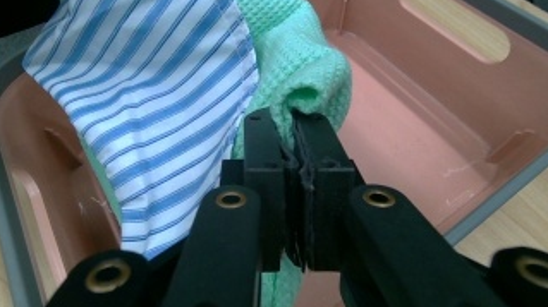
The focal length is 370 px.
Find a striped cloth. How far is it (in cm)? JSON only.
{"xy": [140, 57], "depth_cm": 14.0}
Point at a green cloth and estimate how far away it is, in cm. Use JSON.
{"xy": [304, 71], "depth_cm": 10.0}
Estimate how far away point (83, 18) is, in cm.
13.4
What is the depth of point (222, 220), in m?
0.062
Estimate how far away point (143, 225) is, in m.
0.103
